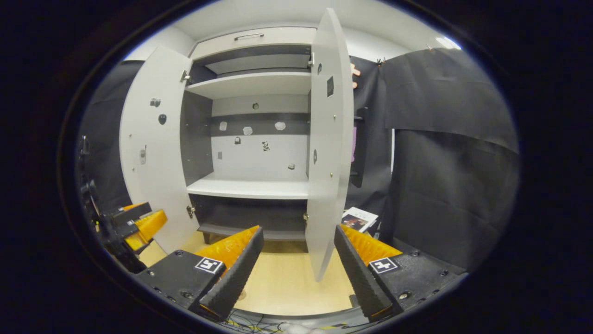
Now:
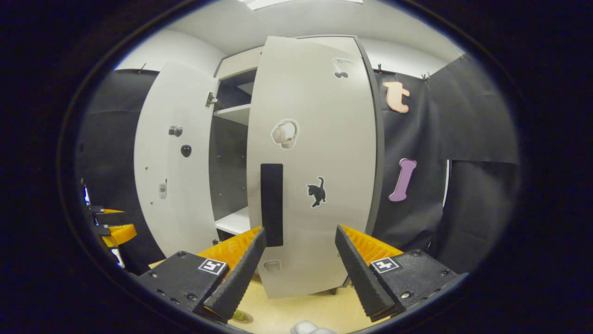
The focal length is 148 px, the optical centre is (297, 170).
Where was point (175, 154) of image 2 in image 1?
[154, 122]
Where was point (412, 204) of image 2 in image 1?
[362, 167]
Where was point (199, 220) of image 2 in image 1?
[173, 185]
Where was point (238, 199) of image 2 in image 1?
[205, 165]
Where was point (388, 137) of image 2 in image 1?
hidden
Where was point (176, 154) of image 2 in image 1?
[155, 122]
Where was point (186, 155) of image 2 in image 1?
[162, 122]
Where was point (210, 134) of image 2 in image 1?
[181, 106]
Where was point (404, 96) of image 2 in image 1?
[354, 75]
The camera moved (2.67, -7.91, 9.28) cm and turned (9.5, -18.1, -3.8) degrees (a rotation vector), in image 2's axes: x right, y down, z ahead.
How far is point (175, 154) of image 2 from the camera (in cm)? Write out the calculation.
Match in image 1: (154, 122)
Lens distortion: too large to triangulate
Depth by eye: about 29.7 cm
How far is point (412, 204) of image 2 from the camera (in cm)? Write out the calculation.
Match in image 1: (362, 167)
Lens distortion: too large to triangulate
Depth by eye: about 71.2 cm
